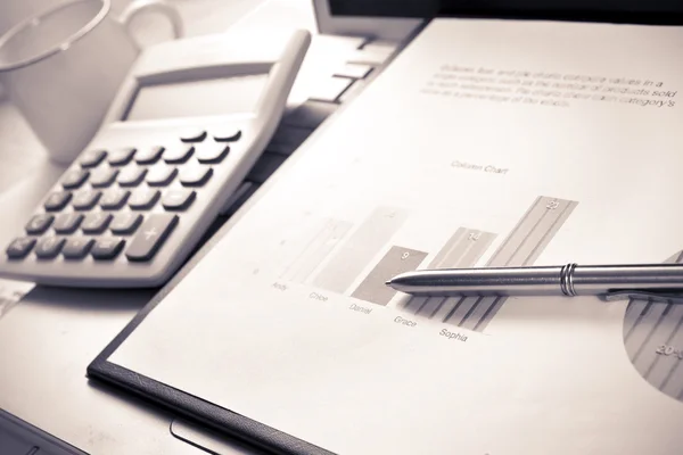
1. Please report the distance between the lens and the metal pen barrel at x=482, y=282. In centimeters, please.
39.0 cm
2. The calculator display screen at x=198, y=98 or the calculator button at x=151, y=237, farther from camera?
the calculator display screen
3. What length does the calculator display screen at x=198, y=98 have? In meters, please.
0.067 m
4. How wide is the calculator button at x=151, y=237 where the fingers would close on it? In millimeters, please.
11 mm
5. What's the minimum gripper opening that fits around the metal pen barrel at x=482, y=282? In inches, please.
0.3 in
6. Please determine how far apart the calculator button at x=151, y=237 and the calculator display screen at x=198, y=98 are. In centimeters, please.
10.2 cm
